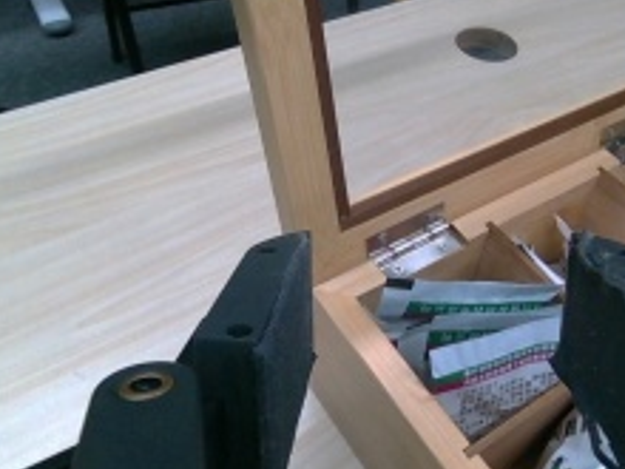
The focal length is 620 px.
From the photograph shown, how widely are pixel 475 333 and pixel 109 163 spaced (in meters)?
0.254

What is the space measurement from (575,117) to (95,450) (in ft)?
0.861

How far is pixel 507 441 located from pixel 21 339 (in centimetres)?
22.2

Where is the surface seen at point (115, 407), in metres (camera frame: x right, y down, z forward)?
(-0.021, 0.019, 0.069)

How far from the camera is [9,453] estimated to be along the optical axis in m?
0.263

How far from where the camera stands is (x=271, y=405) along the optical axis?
0.078 metres

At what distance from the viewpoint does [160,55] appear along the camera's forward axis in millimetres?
1521

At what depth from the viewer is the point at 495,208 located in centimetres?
25.4

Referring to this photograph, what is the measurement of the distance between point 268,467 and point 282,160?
0.441 feet

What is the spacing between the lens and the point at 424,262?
237mm

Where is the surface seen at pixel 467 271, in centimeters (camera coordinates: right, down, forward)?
(6.4, 1.5, 25.0)

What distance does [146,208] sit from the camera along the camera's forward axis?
0.355 meters

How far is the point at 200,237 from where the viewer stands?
0.341 m

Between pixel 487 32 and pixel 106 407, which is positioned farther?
pixel 487 32

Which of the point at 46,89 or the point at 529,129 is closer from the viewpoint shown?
the point at 529,129

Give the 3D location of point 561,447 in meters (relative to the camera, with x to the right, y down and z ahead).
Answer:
(0.087, 0.075, 0.204)

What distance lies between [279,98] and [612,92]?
178mm

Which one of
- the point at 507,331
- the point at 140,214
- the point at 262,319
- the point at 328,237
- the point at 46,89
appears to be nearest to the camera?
the point at 262,319

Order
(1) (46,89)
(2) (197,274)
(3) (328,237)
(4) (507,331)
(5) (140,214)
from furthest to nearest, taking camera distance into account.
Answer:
(1) (46,89) > (5) (140,214) > (2) (197,274) > (3) (328,237) > (4) (507,331)

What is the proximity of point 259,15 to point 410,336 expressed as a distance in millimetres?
116

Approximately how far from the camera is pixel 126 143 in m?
0.391

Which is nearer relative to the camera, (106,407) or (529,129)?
(106,407)

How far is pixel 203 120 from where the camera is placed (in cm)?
40.8
